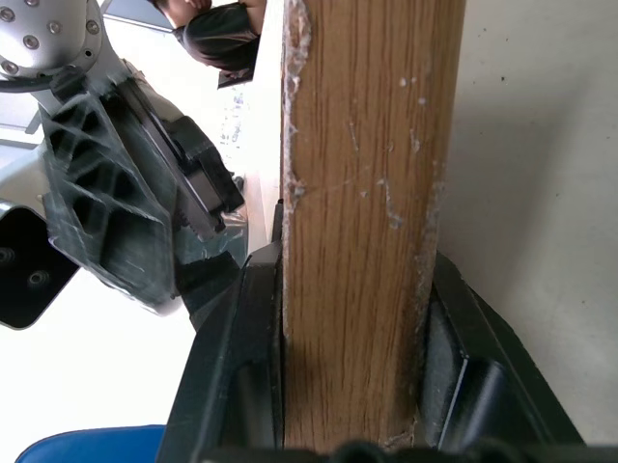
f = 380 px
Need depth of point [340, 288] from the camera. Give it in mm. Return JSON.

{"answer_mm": 65}

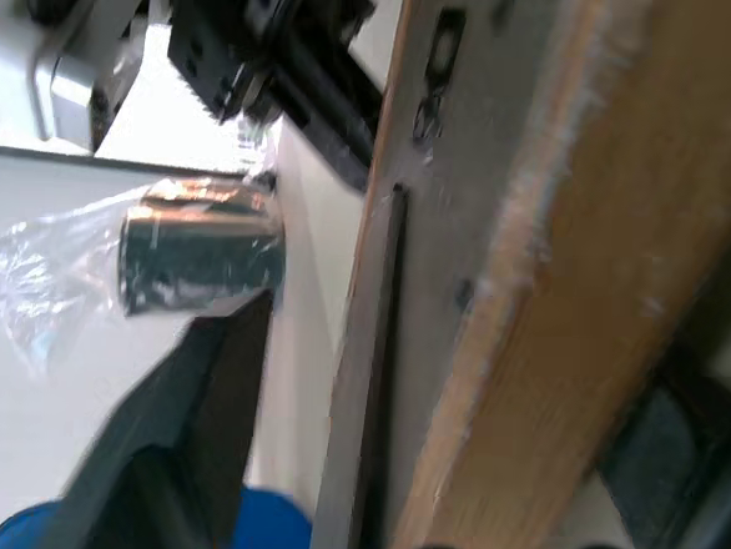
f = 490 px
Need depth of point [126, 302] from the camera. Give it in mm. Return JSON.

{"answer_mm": 400}

